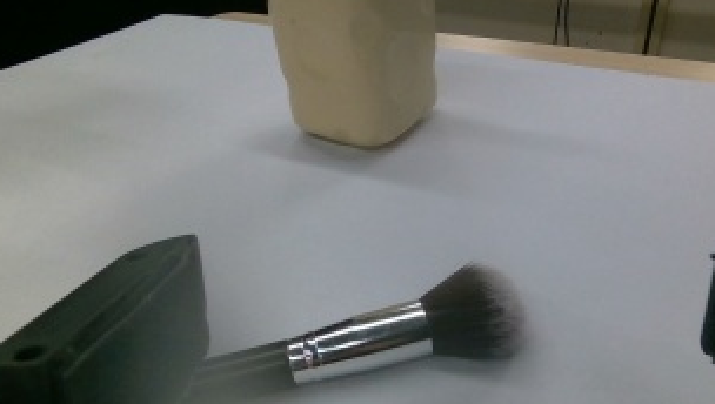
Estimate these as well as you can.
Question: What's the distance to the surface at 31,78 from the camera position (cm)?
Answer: 53.4

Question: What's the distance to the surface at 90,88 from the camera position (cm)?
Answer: 48.8

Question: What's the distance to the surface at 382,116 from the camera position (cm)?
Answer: 30.9

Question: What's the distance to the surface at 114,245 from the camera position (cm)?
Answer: 27.9

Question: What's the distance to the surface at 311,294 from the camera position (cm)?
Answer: 22.7

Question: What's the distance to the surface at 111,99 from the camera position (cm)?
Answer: 45.9

